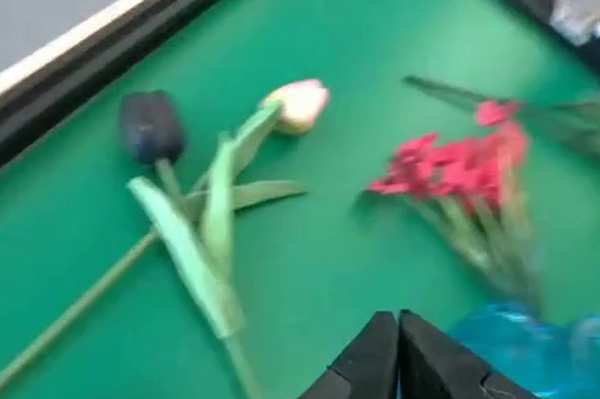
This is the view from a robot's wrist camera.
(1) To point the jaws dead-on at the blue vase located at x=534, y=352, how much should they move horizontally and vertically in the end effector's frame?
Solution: 2.6 inches to the right / 2.0 inches down
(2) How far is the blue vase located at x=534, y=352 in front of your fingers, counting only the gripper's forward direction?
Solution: about 2.7 inches
